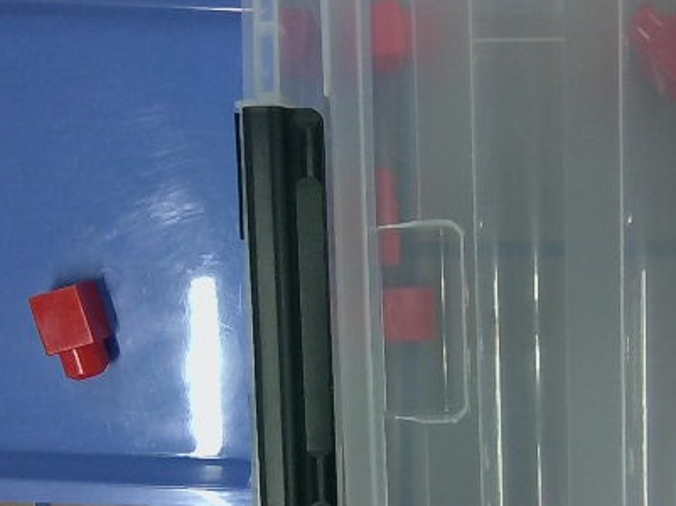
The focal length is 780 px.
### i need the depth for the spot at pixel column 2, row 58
487 mm or so.

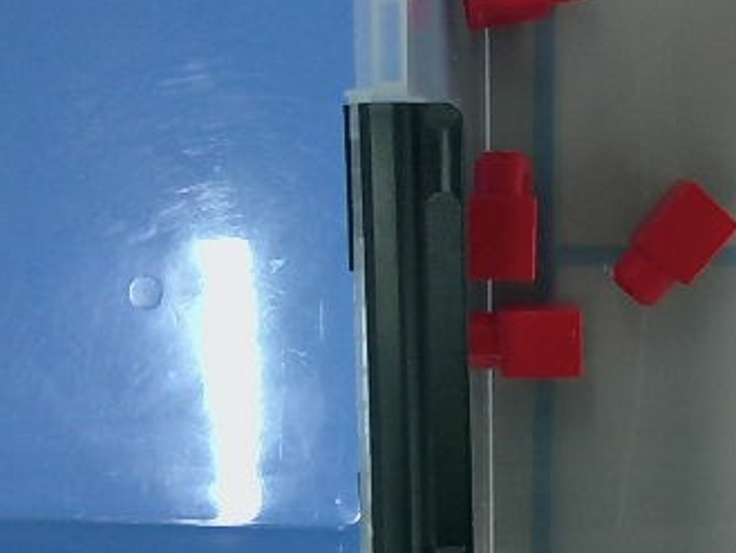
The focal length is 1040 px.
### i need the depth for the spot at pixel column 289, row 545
488 mm or so.

